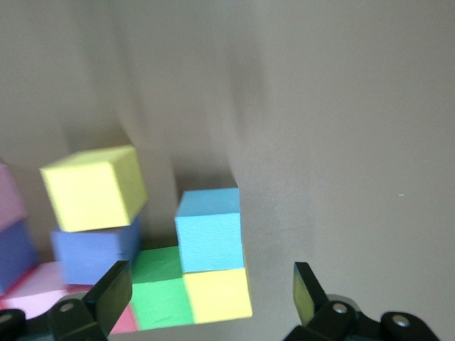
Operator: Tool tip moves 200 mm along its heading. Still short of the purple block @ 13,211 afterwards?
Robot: nope
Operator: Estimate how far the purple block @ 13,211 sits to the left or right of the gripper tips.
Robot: left by 0.23 m
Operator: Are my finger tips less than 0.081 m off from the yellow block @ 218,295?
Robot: nope
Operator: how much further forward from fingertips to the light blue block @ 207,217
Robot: ~0.07 m
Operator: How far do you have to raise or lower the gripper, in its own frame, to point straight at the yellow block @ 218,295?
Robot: down by 0.06 m
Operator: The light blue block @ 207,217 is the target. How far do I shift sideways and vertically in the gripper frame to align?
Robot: left by 0.01 m; up by 0.02 m
